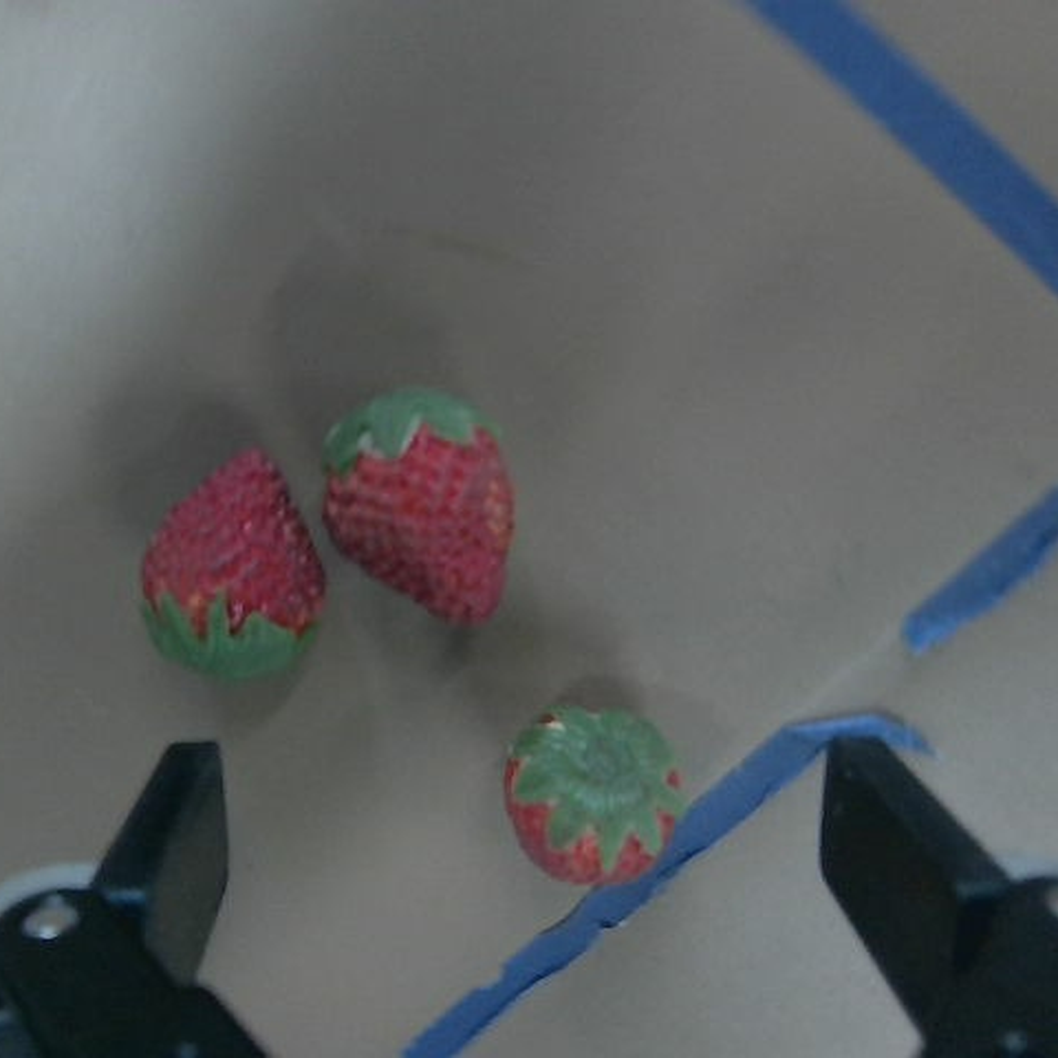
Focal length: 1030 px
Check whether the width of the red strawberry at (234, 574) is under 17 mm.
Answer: No
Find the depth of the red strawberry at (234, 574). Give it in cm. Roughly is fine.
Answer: 17
